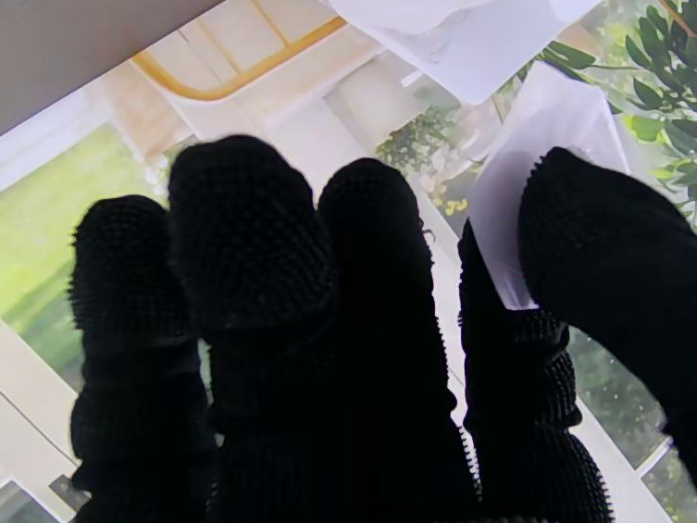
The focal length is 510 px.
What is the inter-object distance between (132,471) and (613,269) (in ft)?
0.313

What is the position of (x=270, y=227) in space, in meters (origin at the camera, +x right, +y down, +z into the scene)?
(-0.010, -0.005, 0.069)

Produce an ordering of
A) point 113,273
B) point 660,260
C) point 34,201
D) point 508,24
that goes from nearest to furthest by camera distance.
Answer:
point 660,260, point 113,273, point 34,201, point 508,24

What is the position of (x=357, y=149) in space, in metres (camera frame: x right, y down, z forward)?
(0.010, -0.103, 0.465)

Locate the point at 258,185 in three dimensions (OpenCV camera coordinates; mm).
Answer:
(-12, -10, 69)

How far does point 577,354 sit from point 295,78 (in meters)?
0.379

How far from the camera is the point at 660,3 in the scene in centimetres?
54.3

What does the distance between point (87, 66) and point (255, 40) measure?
0.458 ft

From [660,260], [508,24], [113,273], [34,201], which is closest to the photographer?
[660,260]

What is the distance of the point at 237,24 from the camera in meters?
0.456

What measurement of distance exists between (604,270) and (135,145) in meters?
0.440

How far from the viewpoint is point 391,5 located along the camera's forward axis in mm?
480

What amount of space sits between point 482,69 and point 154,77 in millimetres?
303

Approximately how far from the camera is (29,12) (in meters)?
0.291

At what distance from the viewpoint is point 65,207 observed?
0.433 m

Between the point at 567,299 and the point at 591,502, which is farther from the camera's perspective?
the point at 591,502

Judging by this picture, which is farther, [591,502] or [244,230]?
[591,502]

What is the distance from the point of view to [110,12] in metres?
0.350

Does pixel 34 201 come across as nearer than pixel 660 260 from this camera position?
No

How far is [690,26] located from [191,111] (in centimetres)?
55.2

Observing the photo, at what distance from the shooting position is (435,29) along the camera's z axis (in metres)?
0.485

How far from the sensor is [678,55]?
1.778 ft

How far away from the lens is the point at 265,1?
18.16 inches
